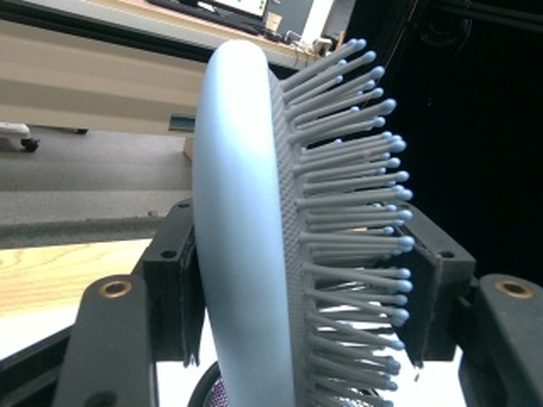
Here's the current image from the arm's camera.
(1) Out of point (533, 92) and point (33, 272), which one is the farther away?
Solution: The more distant is point (533, 92).
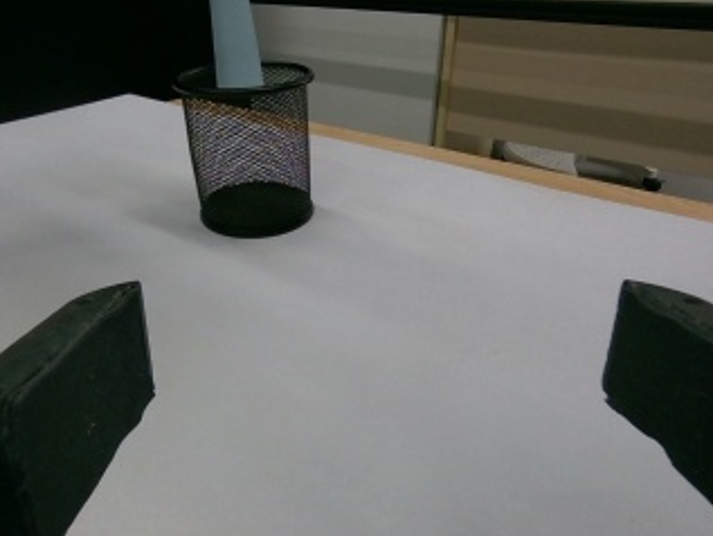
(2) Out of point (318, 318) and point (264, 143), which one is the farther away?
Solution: The more distant is point (264, 143).
